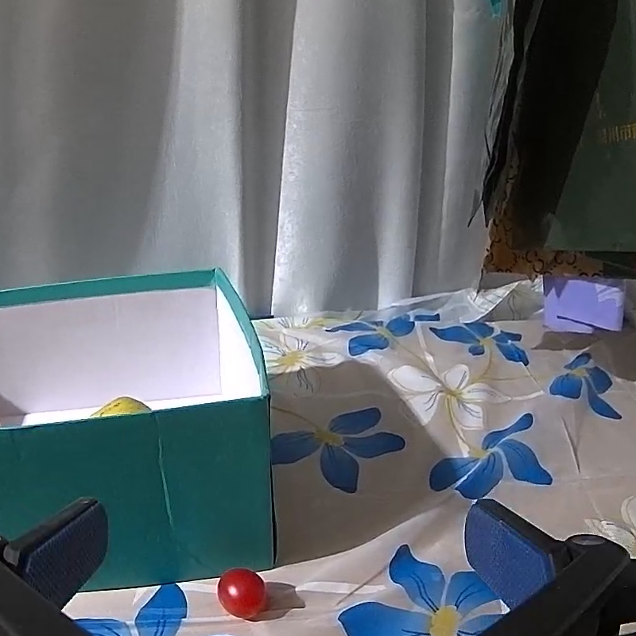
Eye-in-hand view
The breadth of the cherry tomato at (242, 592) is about 0.03 meters.
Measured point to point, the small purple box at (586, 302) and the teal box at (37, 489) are 0.42 meters apart.
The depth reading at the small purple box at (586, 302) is 0.44 meters.
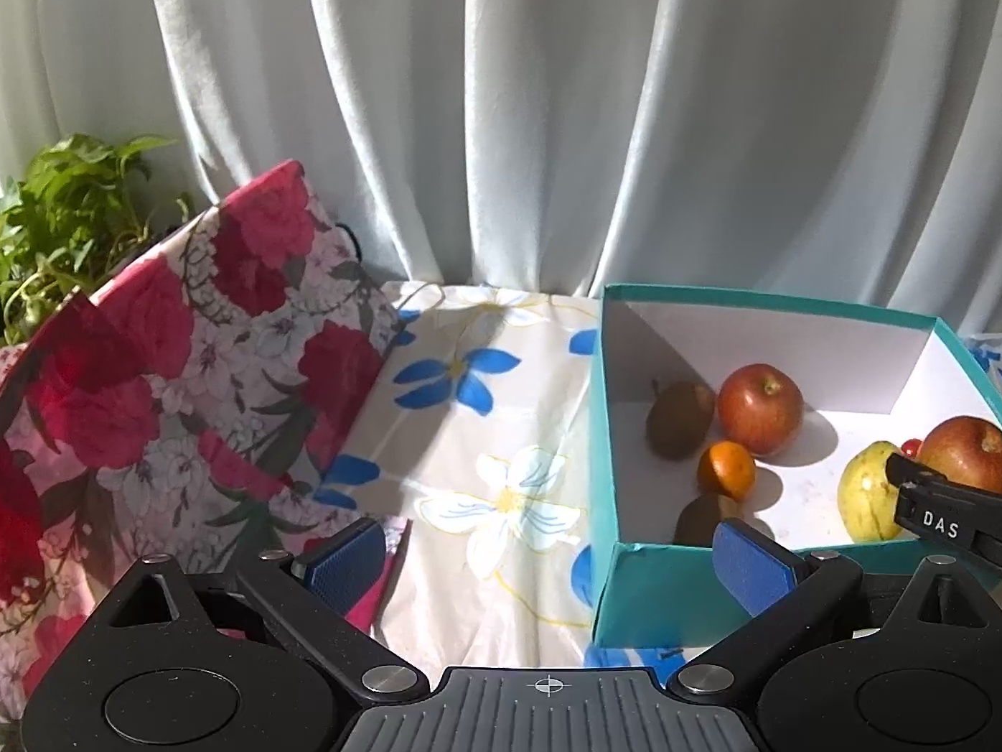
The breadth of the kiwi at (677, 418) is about 0.05 meters.
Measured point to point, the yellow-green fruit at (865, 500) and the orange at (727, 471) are 0.10 meters apart.
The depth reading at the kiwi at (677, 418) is 0.37 meters.
